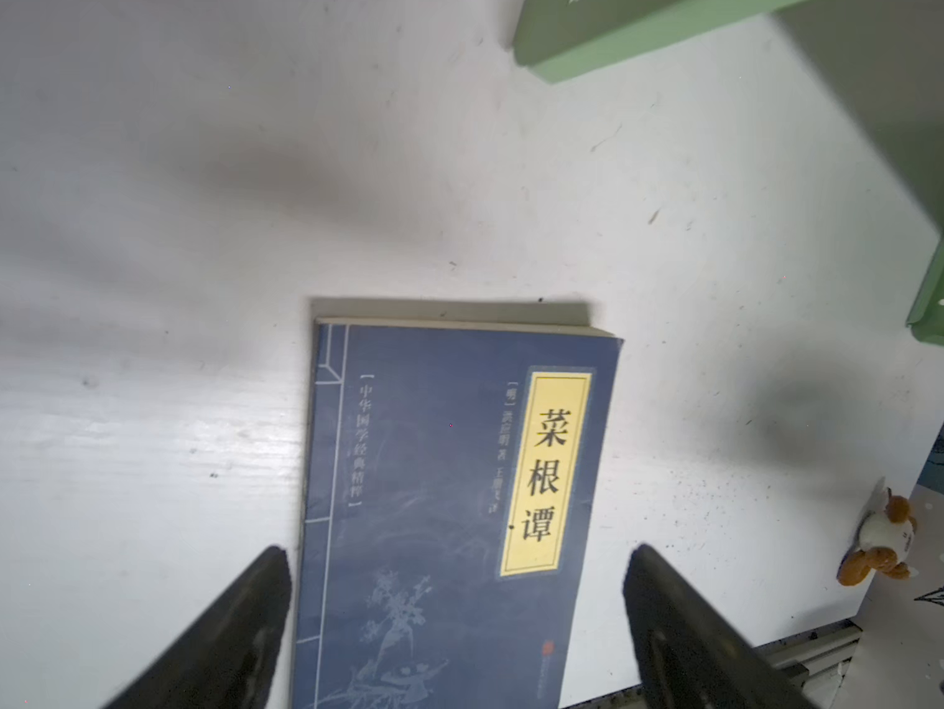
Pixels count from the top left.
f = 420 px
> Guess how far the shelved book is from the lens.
That's 16.5 centimeters.
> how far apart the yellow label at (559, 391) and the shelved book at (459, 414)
I'd say 4.7 centimeters.
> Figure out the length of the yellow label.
9.1 centimeters.
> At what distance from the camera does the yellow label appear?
Approximately 18.1 centimeters.
